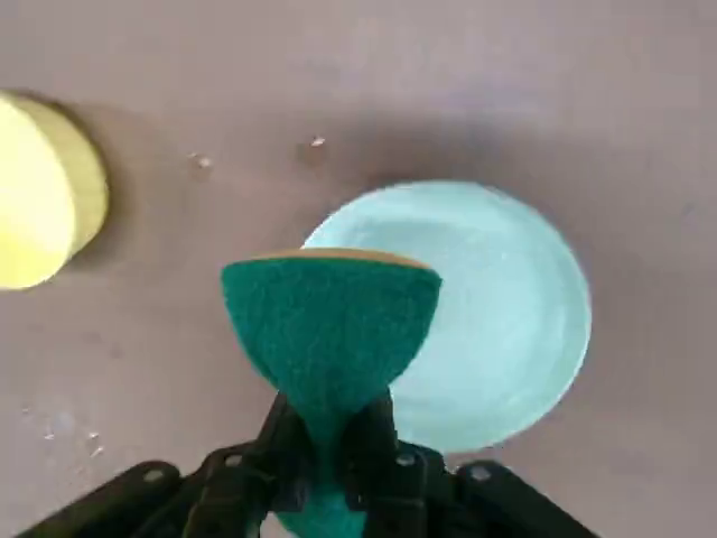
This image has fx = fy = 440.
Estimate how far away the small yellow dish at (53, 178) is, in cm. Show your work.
Actual size ≈ 9.9 cm
Edge pixels: (54, 109), (54, 274)
Apparent size = 274 - 109 = 165 px
Depth = focal length × actual size / apparent size = 440 × 9.9 / 165 = 26.4 cm
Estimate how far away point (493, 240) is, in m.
0.25
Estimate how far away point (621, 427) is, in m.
0.29
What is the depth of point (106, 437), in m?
0.36
